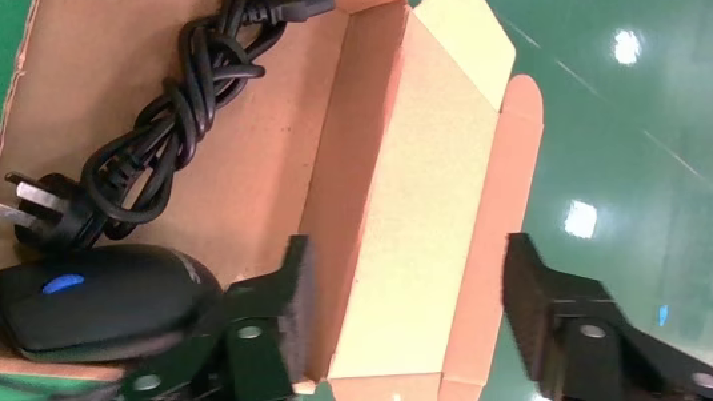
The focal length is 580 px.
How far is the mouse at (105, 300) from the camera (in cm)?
26.2
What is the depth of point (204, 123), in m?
0.298
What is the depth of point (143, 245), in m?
0.272
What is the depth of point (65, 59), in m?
0.274
